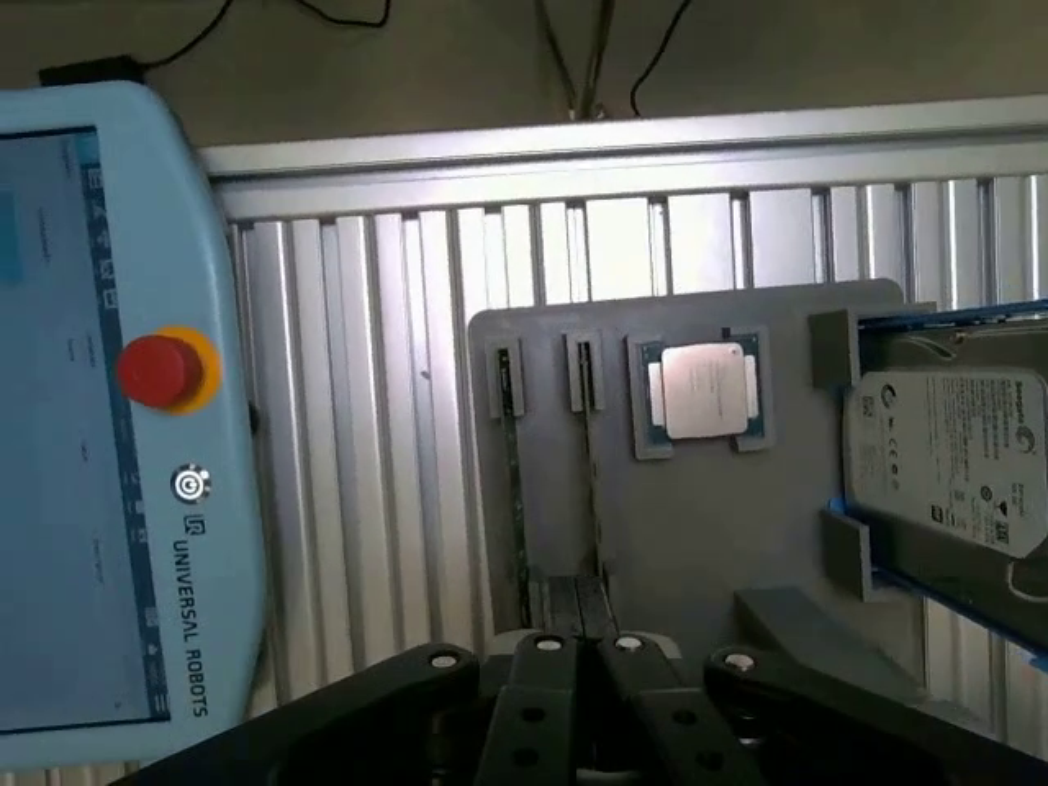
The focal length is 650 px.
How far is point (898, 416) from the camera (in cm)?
25.7
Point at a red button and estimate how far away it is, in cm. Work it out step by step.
Pixel: (158, 367)
Opposite edges: (159, 336), (159, 406)
Apparent size = 406 - 336 = 70 px
Physical size ≈ 2.8 cm
Distance = focal length × physical size / apparent size = 650 × 2.8 / 70 = 26.0 cm
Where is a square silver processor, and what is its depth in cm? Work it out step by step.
Pixel: (700, 400)
Opposite edges: (652, 395), (746, 387)
Apparent size = √((746 - 652)² + (395 - 387)²) = 94 px
Physical size ≈ 4.3 cm
Distance = focal length × physical size / apparent size = 650 × 4.3 / 94 = 29.7 cm
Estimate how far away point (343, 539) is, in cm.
32.3
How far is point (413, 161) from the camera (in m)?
0.313
